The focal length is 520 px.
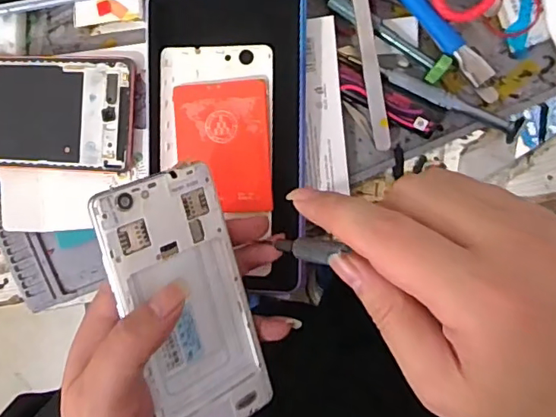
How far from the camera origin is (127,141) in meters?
0.327

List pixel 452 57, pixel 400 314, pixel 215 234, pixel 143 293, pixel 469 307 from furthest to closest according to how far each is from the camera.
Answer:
pixel 452 57 > pixel 215 234 > pixel 143 293 > pixel 400 314 > pixel 469 307

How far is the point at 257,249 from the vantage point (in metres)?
0.310

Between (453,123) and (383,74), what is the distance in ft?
0.174

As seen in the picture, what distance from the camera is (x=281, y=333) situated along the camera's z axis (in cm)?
30.7

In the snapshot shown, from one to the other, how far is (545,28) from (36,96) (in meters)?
0.319

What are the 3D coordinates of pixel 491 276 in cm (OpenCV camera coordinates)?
(6.9, 2.2, 18.7)

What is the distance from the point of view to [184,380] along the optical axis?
276 mm

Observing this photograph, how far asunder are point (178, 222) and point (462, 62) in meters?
0.193

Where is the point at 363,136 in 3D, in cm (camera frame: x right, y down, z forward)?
(5.3, -4.6, 33.8)

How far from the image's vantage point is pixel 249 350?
11.82 inches

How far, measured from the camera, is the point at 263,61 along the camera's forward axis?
0.314 m

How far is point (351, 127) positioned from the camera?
338 millimetres

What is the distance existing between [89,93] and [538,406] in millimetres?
283

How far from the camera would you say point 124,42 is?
33.8 centimetres

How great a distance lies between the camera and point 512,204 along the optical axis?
0.698 ft

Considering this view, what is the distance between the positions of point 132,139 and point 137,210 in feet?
0.298

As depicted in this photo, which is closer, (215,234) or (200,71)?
(215,234)

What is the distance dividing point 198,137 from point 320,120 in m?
0.076

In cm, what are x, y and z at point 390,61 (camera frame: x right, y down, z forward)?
(6.9, -9.3, 33.3)

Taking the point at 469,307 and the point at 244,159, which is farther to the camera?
the point at 244,159

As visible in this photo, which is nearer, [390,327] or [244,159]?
[390,327]

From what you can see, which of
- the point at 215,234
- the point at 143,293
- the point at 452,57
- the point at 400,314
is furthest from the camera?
the point at 452,57
